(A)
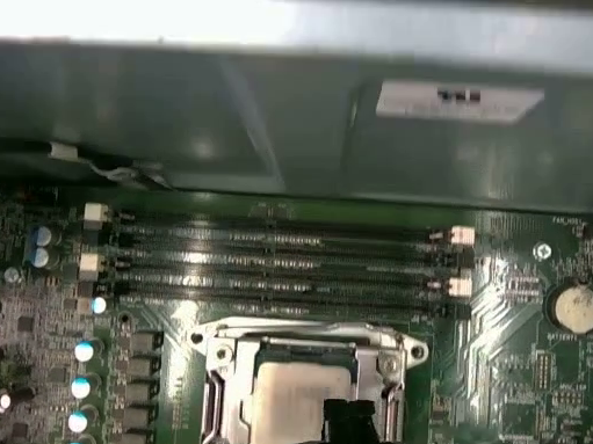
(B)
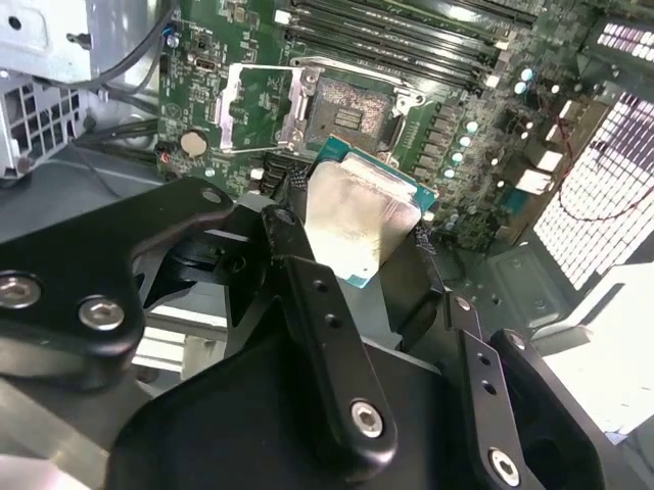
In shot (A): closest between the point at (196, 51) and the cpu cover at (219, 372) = point at (196, 51)
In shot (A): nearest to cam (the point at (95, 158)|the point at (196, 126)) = point at (196, 126)
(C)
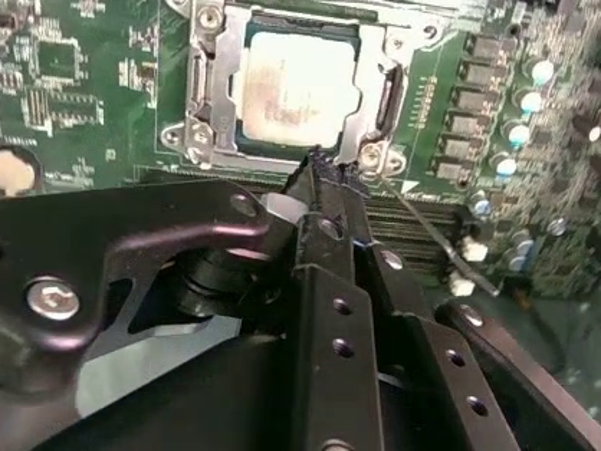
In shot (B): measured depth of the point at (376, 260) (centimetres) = 15.7
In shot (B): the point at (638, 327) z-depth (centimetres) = 24.7
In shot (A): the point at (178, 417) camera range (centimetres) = 19.3
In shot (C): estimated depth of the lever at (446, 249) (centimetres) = 25.0
